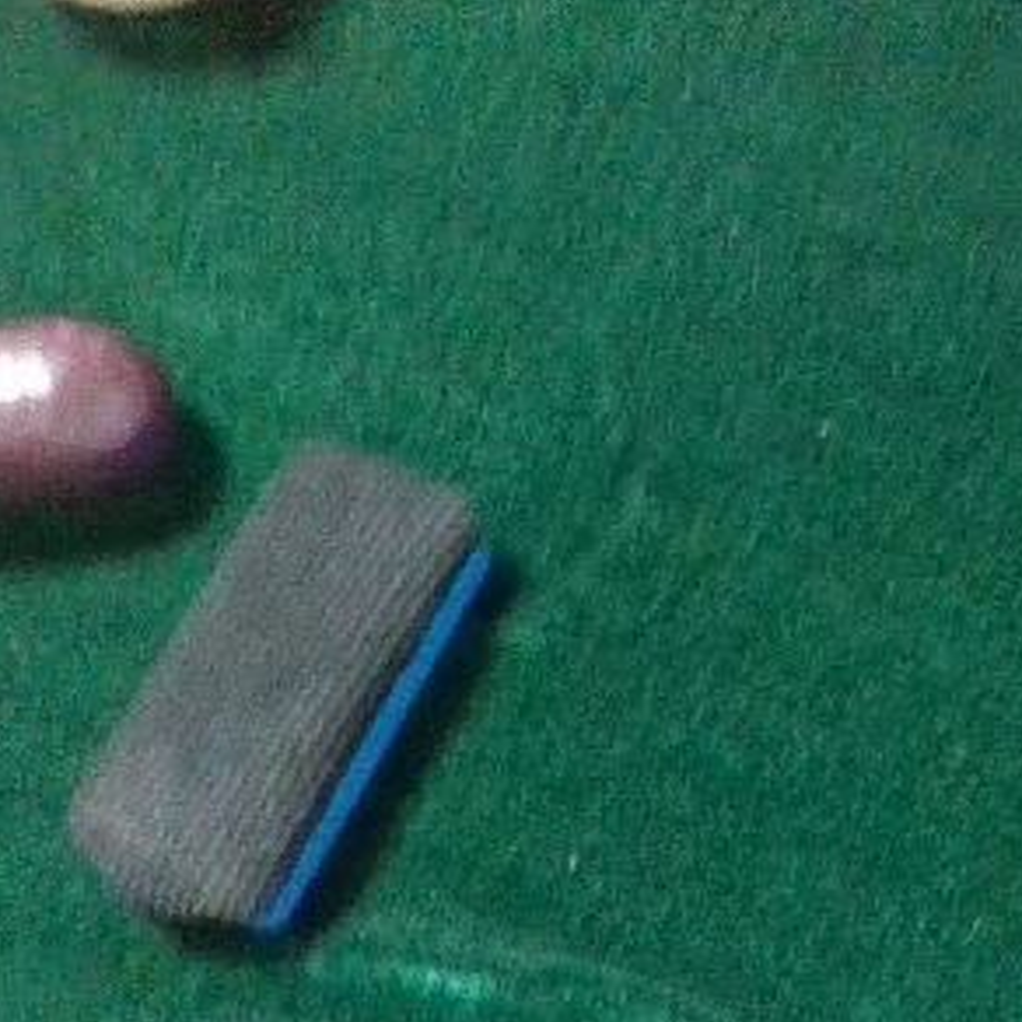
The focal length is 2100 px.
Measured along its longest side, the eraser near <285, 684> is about 4.8 inches.
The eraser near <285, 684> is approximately 2.3 inches in width.
